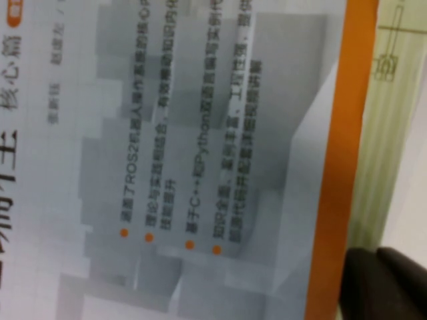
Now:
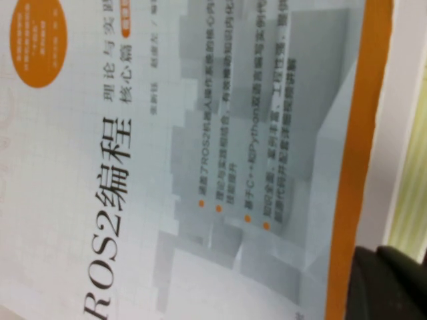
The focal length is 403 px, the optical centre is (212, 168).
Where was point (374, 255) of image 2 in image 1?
on the gripper
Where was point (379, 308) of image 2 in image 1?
on the gripper
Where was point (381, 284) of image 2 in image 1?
on the gripper
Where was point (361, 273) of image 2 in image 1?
on the gripper
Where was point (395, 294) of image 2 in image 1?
on the gripper
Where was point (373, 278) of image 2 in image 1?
on the gripper
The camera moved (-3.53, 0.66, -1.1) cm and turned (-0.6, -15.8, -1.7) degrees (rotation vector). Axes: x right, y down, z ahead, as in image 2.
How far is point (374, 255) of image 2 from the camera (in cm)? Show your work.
In image 1: it moves with the camera, so can't triangulate
Depth ≈ 10.8 cm
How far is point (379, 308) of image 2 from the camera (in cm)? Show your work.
In image 1: it moves with the camera, so can't triangulate
Depth ≈ 8.4 cm
